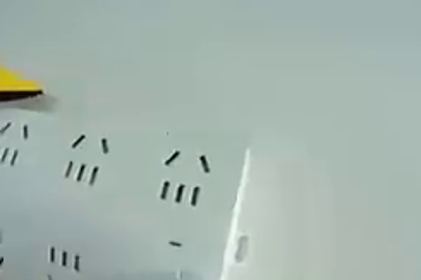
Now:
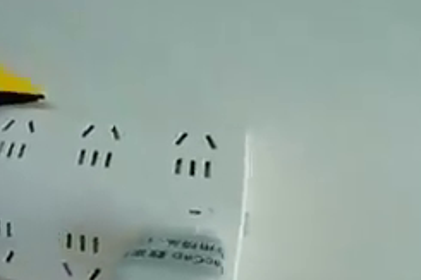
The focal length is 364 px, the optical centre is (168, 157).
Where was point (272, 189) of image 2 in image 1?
[282, 176]
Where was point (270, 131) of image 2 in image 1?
[279, 111]
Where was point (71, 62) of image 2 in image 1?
[68, 51]
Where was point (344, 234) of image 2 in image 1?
[364, 224]
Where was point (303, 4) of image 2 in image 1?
out of view
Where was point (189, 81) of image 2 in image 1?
[190, 61]
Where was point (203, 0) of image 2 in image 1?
out of view
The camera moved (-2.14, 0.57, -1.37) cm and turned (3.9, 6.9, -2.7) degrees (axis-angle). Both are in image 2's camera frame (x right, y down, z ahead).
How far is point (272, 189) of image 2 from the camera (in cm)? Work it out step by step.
Same point in image 1: (282, 176)
Lens distortion: too large to triangulate
Depth by eye ≈ 18.6 cm
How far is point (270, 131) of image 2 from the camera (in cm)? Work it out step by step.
Same point in image 1: (279, 111)
Lens distortion: too large to triangulate
Depth by eye ≈ 19.3 cm
